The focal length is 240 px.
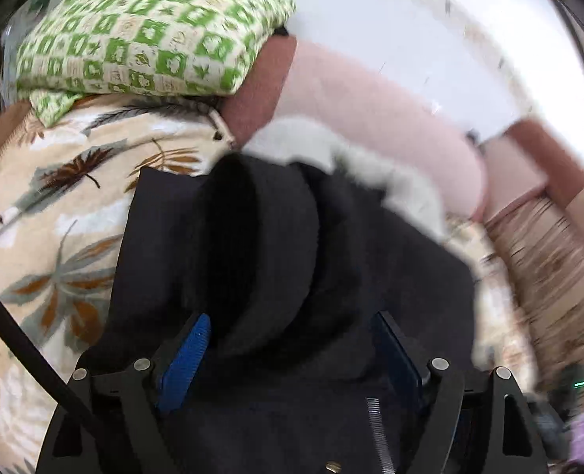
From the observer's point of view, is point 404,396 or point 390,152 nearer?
point 404,396

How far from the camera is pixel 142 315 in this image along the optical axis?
14.2cm

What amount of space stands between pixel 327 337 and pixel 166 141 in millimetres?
331

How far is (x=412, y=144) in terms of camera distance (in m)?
0.442

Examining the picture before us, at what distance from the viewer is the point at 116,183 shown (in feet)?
0.763

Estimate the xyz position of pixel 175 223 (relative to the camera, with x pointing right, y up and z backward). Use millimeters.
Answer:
(-97, 12, -186)

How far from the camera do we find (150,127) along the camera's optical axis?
293 millimetres

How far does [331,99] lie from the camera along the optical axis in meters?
0.378

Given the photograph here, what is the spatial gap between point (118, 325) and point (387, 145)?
1.614ft

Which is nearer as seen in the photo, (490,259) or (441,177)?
(441,177)

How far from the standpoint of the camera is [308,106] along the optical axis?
373mm

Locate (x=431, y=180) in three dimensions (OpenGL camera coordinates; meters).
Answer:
(0.322, 0.135, -0.487)

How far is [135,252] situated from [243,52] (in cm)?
26.7

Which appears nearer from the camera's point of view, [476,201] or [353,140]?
[353,140]

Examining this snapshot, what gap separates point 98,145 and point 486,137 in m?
1.157

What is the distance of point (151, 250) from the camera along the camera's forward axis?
0.551 ft

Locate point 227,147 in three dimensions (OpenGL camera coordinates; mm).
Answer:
(-107, 151, -376)

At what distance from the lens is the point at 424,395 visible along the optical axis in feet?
0.183

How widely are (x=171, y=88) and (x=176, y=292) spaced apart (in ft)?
0.932

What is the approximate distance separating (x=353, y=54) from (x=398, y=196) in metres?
0.472

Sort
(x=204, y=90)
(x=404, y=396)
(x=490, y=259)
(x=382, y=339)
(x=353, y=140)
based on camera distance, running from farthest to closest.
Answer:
(x=490, y=259)
(x=353, y=140)
(x=204, y=90)
(x=382, y=339)
(x=404, y=396)

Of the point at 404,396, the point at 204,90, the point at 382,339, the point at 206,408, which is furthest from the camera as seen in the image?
the point at 204,90

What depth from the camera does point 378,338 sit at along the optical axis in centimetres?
9.6
